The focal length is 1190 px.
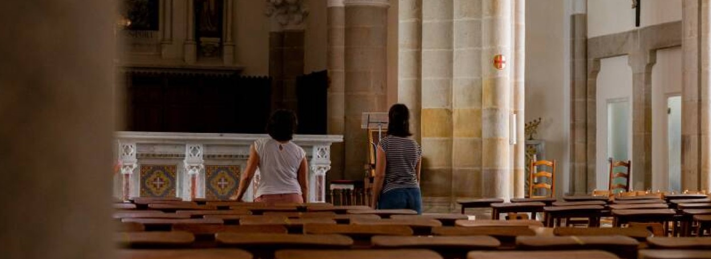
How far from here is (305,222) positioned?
507cm

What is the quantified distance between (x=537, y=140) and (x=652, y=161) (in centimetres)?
303

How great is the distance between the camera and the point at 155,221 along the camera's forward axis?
5.03 meters

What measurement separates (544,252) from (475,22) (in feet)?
27.9

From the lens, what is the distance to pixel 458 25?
39.6 feet

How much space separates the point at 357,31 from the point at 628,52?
176 inches

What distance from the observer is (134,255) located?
10.9 feet

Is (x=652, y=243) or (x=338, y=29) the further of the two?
(x=338, y=29)

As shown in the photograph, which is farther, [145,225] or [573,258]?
[145,225]

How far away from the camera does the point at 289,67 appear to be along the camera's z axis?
841 inches

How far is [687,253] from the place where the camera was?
147 inches

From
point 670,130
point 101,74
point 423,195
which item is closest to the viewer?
point 101,74

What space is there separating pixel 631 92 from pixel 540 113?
2.44m

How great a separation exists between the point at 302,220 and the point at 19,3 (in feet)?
12.9

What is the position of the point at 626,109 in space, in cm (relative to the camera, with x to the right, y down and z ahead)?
(456, -33, 2001)

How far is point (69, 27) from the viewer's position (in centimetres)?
150

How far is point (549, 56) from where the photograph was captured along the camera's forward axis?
21.5 meters

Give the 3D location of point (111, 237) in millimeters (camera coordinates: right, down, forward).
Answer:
(-321, 141, 1565)

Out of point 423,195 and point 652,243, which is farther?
point 423,195

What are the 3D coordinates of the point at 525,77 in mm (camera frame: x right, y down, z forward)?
(3096, -937, 21565)

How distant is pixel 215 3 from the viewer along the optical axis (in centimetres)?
2176

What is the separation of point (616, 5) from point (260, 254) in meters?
16.8

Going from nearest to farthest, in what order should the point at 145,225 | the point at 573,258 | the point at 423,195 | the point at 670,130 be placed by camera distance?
the point at 573,258, the point at 145,225, the point at 423,195, the point at 670,130
